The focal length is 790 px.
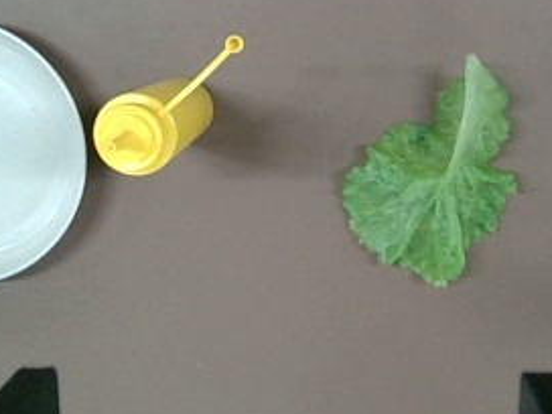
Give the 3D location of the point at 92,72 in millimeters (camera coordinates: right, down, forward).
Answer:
(-135, -101, 589)

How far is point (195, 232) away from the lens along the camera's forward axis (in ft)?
2.004

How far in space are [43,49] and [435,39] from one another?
0.289 m

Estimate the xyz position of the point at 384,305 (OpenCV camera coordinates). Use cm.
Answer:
(8.4, 7.4, 61.0)

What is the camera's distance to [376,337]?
617 millimetres

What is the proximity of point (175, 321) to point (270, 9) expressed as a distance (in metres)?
0.250

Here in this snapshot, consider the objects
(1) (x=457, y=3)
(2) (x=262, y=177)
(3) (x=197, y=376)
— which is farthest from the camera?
(3) (x=197, y=376)

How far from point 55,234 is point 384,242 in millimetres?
241

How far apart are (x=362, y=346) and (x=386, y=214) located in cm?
11.0

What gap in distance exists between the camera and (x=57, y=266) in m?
0.628

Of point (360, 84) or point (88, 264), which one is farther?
point (88, 264)

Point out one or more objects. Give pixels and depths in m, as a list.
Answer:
- lettuce [435, 193]: 0.565 m

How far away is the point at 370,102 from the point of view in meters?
0.574

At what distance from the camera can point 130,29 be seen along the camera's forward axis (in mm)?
578

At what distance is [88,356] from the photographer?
0.644m

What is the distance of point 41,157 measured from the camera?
600mm

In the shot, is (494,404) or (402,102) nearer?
(402,102)

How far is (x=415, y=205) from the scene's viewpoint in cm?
57.0
